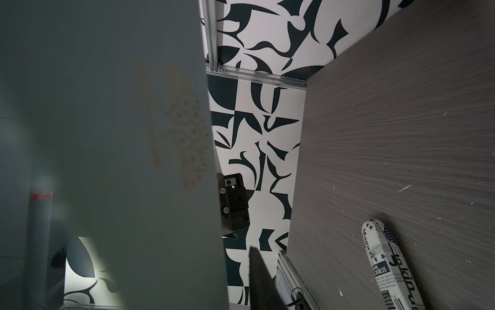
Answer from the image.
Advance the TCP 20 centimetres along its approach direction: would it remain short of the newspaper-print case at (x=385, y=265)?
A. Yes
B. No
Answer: B.
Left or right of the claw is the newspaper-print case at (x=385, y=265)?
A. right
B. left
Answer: A.
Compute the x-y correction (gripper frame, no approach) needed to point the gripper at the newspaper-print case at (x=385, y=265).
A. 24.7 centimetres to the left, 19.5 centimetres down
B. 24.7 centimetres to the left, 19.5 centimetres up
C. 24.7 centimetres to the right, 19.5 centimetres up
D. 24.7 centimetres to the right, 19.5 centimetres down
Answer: D.
